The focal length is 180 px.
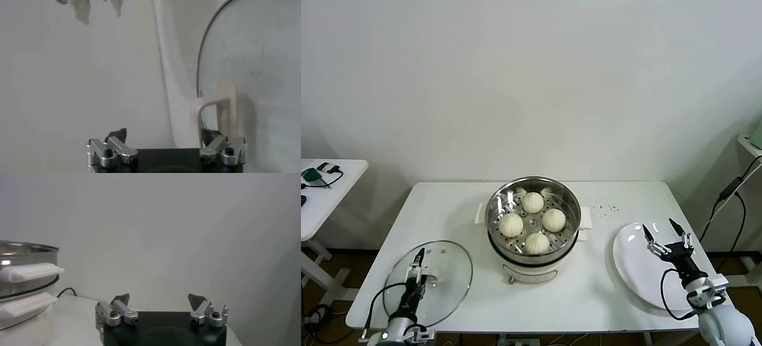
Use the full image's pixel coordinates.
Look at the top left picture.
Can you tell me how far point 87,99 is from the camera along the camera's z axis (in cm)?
62.1

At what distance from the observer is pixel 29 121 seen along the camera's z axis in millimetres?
591

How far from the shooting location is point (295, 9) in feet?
0.474

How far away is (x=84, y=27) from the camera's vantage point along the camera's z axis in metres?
0.606

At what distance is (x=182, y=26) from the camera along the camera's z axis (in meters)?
0.391

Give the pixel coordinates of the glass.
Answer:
(274, 68)

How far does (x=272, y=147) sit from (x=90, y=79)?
55.0 centimetres

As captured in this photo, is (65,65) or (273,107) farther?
(65,65)

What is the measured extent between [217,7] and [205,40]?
0.060 meters

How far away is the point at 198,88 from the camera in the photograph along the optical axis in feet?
1.190

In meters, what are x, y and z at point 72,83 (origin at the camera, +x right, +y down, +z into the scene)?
(-0.259, -0.008, 0.610)

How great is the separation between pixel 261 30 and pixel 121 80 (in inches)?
20.02

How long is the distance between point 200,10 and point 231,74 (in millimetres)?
123

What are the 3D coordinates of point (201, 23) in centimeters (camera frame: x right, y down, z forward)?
(8.4, -10.3, 29.8)

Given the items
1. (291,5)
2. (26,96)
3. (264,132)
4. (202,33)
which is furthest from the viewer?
(26,96)

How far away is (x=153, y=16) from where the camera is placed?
64.9 centimetres

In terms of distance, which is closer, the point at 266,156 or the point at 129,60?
the point at 266,156

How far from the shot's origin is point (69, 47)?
1.972 ft
